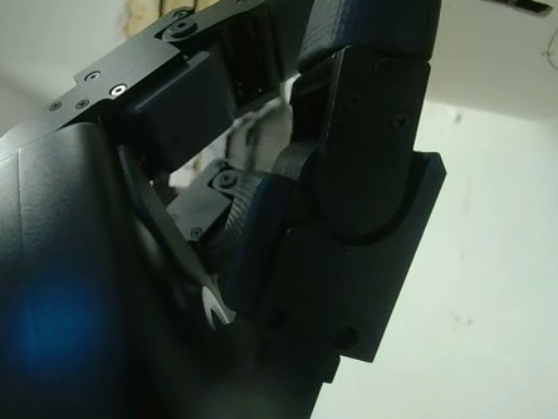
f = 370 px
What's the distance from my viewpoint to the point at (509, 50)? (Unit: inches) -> 5.8 in
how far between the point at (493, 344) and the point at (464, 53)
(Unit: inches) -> 6.8 in
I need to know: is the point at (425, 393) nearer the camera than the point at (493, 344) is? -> No
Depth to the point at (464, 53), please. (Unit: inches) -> 6.0 in
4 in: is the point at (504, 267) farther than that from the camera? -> Yes
